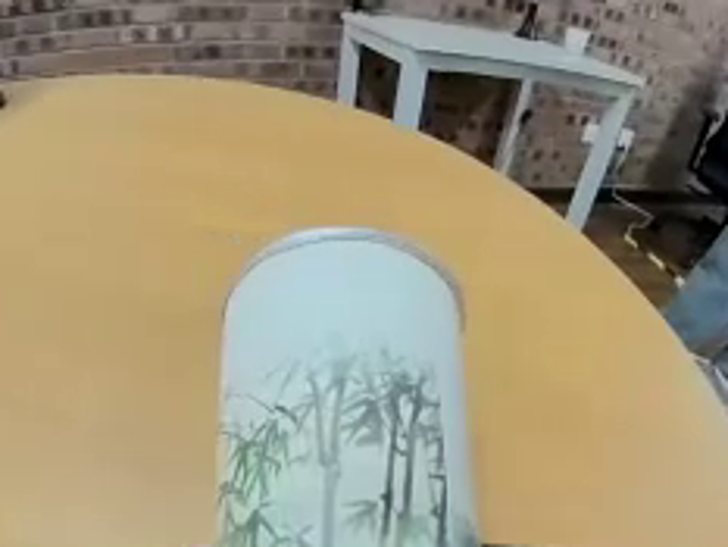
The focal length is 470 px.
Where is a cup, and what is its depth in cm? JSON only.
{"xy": [342, 454], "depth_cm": 8.0}
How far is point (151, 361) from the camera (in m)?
0.169
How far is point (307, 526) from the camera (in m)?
0.075
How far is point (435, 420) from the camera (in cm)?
9.0
